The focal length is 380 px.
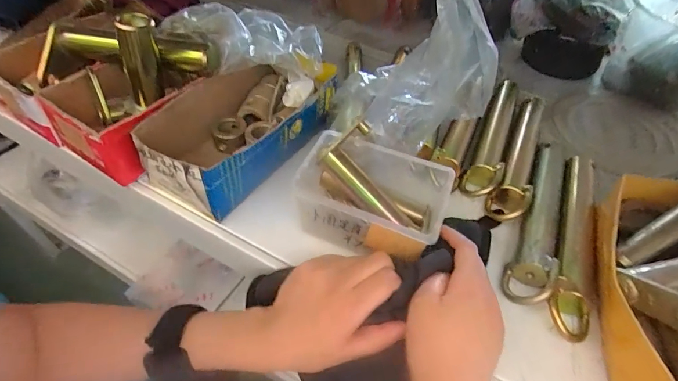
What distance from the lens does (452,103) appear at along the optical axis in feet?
1.293

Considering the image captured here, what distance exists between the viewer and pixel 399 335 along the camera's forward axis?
0.281 metres

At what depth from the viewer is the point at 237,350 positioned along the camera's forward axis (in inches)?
11.97

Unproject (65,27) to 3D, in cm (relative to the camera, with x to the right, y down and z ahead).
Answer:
(-29.3, -17.5, 40.8)

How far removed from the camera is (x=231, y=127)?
44.2 centimetres

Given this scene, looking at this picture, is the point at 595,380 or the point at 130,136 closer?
the point at 595,380

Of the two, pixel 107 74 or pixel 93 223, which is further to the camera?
pixel 93 223

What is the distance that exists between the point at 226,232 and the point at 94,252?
526 millimetres

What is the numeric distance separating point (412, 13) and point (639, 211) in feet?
1.443

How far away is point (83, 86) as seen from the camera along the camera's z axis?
1.317 ft

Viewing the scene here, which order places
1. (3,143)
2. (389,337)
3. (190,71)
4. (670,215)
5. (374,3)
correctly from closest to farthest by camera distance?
(389,337), (670,215), (190,71), (374,3), (3,143)

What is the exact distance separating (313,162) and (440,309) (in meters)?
0.164

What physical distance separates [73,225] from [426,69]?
2.335 ft

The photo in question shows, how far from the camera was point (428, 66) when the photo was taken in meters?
0.383

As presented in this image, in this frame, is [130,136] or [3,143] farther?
[3,143]

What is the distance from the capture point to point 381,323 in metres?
0.287

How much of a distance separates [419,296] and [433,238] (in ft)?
0.145

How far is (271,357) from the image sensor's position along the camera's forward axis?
0.297 meters

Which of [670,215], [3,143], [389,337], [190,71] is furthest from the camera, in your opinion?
[3,143]

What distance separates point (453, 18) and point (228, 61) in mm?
237

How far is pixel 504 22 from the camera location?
0.589 meters

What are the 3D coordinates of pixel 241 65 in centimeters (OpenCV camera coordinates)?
(-10.8, -13.8, 42.0)

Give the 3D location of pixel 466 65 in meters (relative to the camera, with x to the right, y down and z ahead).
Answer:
(0.128, -0.125, 0.381)
